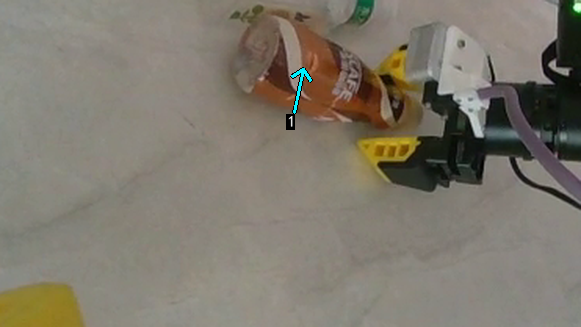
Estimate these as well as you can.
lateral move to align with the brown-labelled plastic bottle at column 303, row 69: Left by 5.5 centimeters.
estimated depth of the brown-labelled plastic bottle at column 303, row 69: 42.1 centimeters.
